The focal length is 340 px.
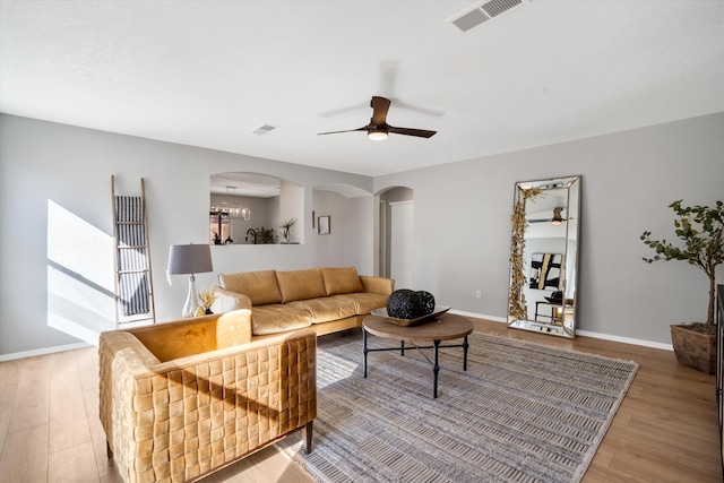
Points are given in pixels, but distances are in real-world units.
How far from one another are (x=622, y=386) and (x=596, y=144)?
2.92 metres

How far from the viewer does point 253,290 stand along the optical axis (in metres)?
3.93

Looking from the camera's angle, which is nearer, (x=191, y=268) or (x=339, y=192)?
(x=191, y=268)

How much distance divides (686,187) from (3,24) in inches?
236

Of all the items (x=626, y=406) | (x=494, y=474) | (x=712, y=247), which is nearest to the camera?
(x=494, y=474)

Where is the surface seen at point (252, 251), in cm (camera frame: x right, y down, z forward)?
(-172, 16, 538)

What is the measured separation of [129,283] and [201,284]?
0.87m

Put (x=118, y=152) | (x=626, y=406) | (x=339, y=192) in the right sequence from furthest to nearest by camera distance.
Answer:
(x=339, y=192) → (x=118, y=152) → (x=626, y=406)

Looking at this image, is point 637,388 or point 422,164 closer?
point 637,388

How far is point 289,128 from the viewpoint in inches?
159

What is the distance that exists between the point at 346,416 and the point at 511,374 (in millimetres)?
1672

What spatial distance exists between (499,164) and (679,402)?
3550 millimetres

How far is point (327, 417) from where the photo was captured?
2406 mm

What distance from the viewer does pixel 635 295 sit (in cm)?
404

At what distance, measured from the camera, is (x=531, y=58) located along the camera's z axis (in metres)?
2.46

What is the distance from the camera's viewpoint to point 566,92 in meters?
3.02

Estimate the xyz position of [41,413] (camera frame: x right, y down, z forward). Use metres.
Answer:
(-2.36, 1.27, 2.52)

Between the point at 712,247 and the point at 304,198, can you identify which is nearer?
the point at 712,247

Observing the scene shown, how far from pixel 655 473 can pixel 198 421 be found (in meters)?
2.40

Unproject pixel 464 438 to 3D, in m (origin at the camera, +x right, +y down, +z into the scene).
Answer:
(0.65, 1.25, 2.17)

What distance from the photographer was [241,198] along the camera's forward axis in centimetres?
1056

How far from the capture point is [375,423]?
2.34 m

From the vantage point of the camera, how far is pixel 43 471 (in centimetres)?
189
